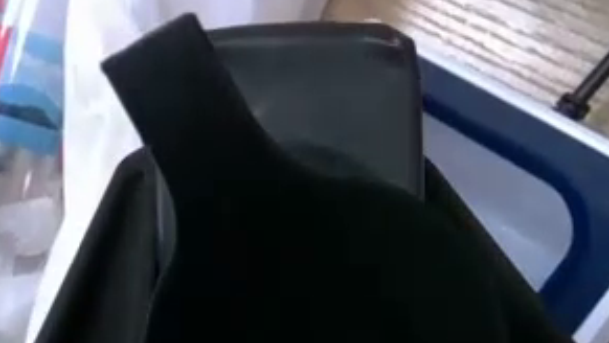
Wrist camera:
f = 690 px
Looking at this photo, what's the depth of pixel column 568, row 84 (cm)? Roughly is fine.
23 centimetres
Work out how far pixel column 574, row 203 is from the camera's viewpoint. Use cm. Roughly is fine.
16 centimetres
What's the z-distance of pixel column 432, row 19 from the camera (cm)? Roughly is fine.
26 centimetres
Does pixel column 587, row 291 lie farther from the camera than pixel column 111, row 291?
yes
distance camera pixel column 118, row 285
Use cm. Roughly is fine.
9 centimetres
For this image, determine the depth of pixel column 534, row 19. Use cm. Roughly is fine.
24 centimetres
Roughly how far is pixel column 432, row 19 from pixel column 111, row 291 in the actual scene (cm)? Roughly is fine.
20 centimetres
